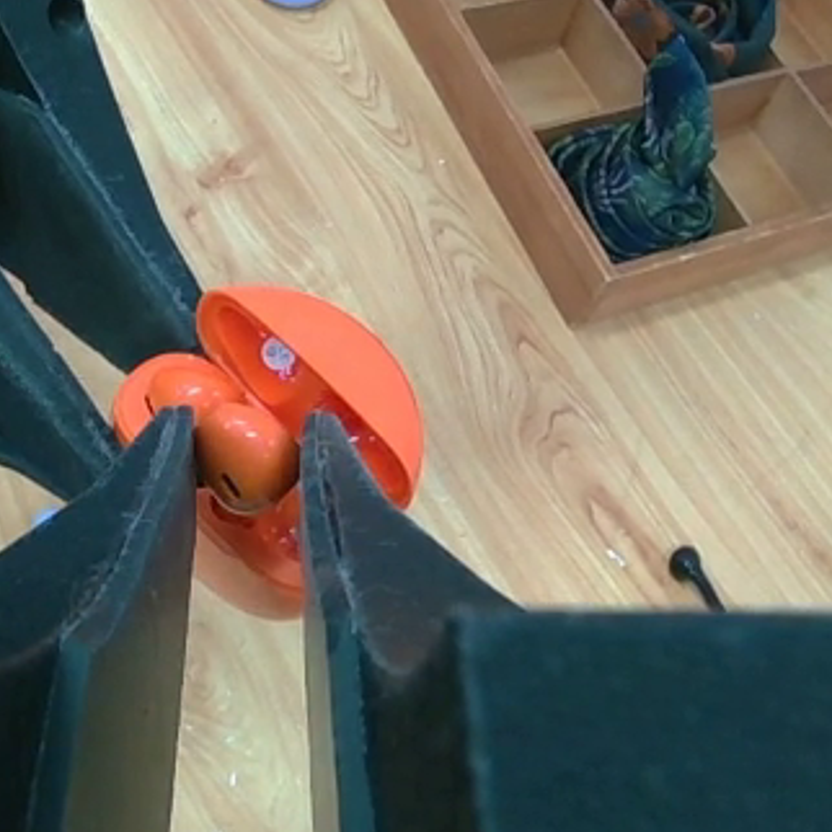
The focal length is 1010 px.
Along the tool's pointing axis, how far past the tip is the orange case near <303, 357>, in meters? ~0.014 m
